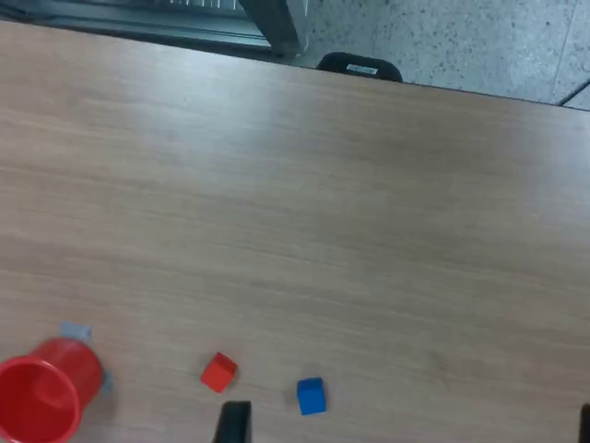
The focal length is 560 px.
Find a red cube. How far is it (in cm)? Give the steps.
Pixel: (219, 371)
Endpoints: (209, 386), (229, 359)
Size in the image = √((229 - 209)² + (386 - 359)²) = 34 px
Real size ≈ 3.3 cm
Depth = focal length × real size / size in the image = 560 × 3.3 / 34 = 54.4 cm
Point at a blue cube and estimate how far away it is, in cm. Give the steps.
Pixel: (310, 388)
Endpoints: (298, 398), (325, 394)
Size in the image = √((325 - 298)² + (398 - 394)²) = 27 px
Real size ≈ 2.8 cm
Depth = focal length × real size / size in the image = 560 × 2.8 / 27 = 58.1 cm
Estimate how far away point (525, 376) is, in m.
0.57
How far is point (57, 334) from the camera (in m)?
0.59
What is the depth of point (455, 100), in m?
0.53
